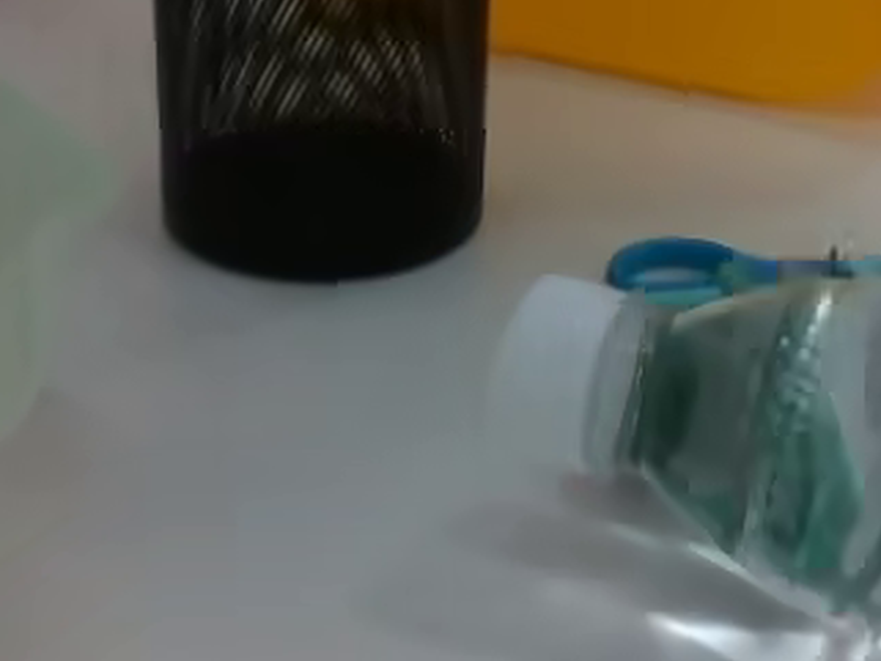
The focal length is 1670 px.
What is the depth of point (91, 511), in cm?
30.0
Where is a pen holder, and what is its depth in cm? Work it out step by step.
Position in the image: (316, 20)
Opposite edges: (155, 14), (489, 26)
Span in pixels = √((489 - 155)² + (26 - 14)²) = 334 px
Actual span ≈ 7.6 cm
Depth = focal length · actual span / span in pixels = 1670 · 7.6 / 334 = 38.0 cm
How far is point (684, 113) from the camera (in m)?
0.476
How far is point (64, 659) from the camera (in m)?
0.265
